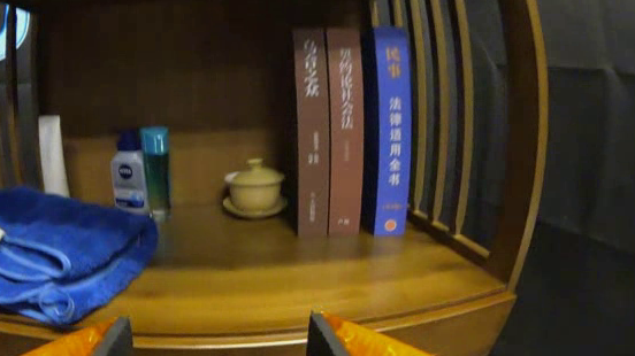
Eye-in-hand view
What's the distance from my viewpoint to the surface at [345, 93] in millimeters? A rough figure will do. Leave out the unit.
412
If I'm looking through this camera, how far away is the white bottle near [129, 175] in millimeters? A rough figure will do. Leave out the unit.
475
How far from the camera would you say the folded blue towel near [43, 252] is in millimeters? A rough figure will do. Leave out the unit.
235
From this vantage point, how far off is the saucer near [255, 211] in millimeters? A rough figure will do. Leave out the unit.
489
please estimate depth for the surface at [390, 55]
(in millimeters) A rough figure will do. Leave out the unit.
397
